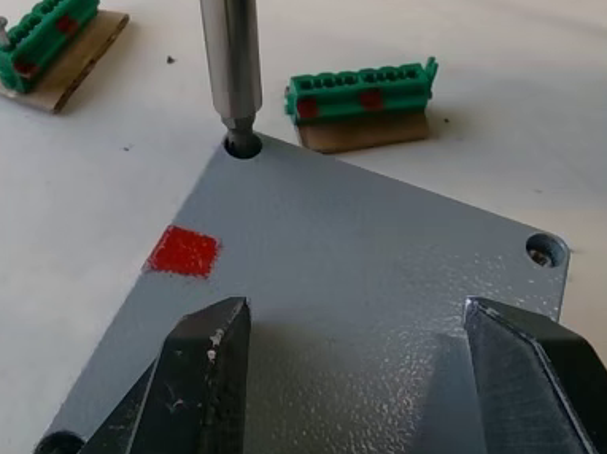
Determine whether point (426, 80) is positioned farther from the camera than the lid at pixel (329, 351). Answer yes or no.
yes
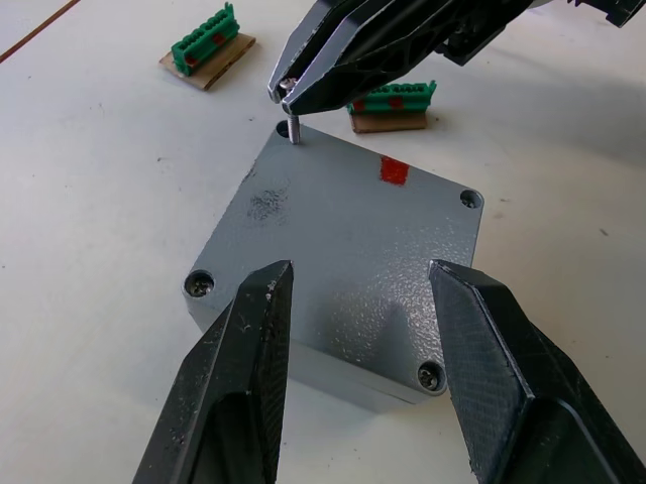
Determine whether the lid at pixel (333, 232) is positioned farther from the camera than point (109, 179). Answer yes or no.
no
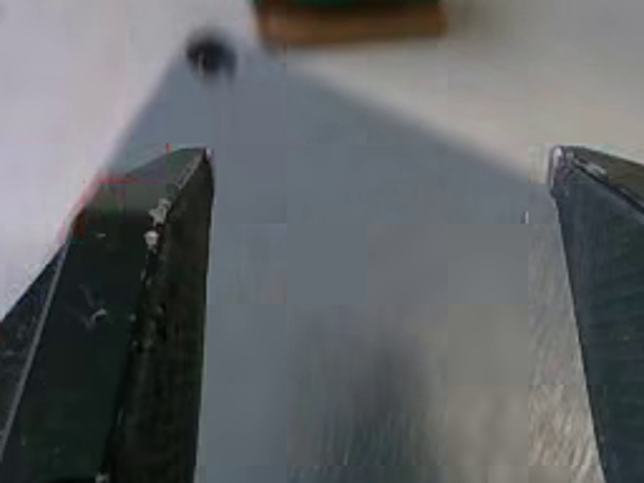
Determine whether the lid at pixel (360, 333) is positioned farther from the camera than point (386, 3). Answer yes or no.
no
